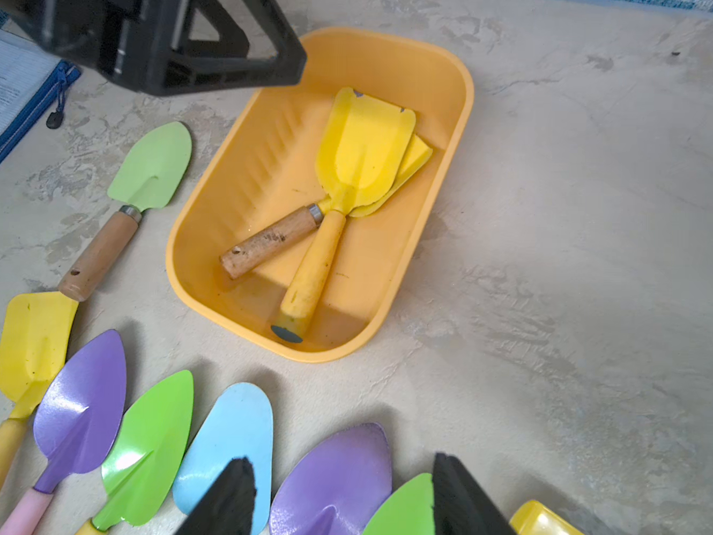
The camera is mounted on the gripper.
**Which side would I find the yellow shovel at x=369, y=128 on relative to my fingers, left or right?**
Right

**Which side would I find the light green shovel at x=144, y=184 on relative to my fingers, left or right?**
Left

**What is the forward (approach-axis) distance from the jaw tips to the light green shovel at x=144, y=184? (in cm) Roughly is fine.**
Approx. 30 centimetres

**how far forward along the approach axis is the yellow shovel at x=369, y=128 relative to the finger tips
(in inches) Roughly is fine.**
Approx. 11 inches

